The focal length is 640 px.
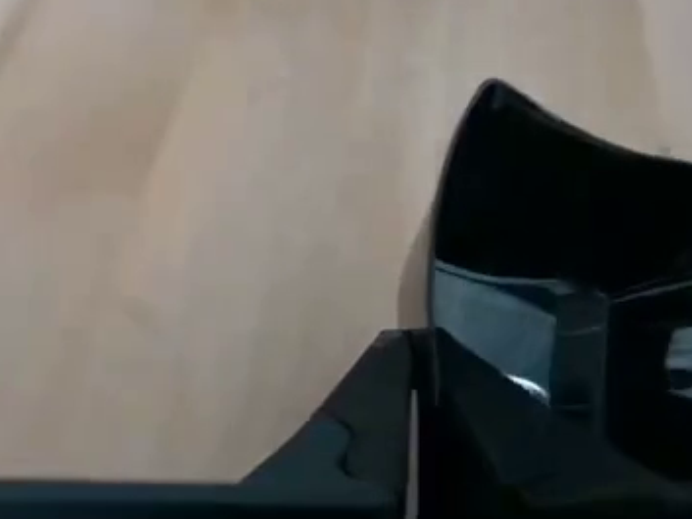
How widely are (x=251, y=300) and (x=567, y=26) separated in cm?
15.0

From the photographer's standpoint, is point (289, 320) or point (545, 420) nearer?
point (545, 420)

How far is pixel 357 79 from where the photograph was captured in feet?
0.624

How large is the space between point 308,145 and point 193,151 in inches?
1.24

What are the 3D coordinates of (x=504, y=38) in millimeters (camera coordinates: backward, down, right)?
(-210, -74, 53)

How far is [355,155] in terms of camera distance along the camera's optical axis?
6.94 inches

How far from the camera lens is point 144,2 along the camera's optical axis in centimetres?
19.2

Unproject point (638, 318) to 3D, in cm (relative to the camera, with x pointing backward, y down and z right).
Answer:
(-15.0, 1.4, 6.9)

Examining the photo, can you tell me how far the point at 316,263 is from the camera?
158 millimetres

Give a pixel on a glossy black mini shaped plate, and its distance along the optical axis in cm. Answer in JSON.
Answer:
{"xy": [606, 281], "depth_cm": 15.3}

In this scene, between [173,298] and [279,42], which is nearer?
[173,298]

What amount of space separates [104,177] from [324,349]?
0.234 ft

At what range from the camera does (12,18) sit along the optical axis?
7.13 inches

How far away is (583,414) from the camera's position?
144 millimetres

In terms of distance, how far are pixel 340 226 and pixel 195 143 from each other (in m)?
0.045

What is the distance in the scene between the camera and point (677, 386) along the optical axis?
0.471 ft

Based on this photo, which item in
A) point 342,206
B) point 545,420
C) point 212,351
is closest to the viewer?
point 545,420

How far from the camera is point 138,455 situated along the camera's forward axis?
130 millimetres
